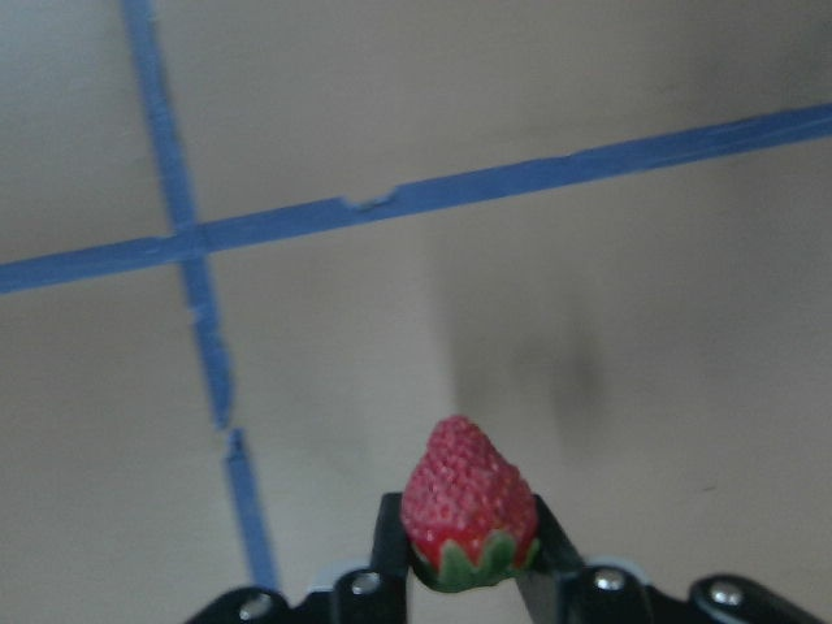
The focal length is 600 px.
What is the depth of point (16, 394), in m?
0.204
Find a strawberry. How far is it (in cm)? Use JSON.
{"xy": [469, 514], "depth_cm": 12.6}
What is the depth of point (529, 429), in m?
0.194
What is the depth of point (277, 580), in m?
0.203
